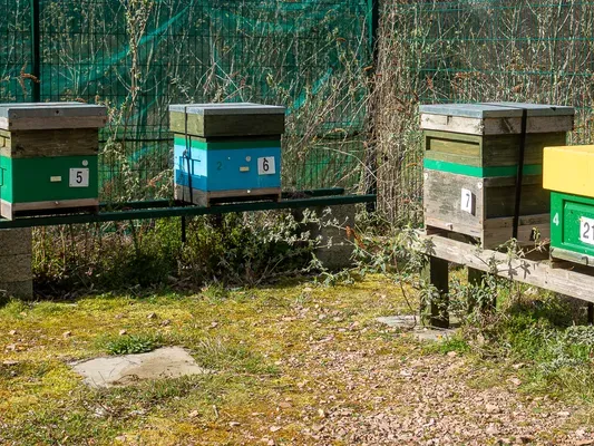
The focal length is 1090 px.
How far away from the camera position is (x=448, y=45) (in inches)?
398

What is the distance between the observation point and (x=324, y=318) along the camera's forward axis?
793cm

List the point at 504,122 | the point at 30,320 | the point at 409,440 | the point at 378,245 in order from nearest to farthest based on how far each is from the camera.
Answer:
the point at 409,440 → the point at 504,122 → the point at 30,320 → the point at 378,245

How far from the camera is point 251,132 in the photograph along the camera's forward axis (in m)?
8.64

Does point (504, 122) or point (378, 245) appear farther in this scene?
point (378, 245)

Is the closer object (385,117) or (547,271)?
(547,271)

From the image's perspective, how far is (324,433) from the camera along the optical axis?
5.50m

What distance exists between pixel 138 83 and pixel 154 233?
1679 mm

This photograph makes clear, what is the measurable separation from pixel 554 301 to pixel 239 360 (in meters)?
2.23

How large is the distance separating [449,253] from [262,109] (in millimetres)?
2397

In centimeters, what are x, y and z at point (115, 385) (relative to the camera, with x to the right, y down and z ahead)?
(-104, 93, 632)

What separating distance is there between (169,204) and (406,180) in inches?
99.8

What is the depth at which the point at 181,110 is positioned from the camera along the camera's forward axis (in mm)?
8811

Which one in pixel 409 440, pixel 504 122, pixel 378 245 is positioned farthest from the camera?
pixel 378 245

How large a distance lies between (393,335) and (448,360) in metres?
0.74

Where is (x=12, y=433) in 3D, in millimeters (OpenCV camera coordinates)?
(-1421, 1052, 5551)

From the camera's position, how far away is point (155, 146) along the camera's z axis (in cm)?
1026

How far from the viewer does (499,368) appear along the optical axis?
643 centimetres

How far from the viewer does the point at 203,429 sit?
5583 mm

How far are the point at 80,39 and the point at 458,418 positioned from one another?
570 cm

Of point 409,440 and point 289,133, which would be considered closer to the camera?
point 409,440

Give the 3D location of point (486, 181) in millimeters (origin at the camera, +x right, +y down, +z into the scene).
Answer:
(1141, -252, 6531)

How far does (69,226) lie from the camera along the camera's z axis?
9055 millimetres
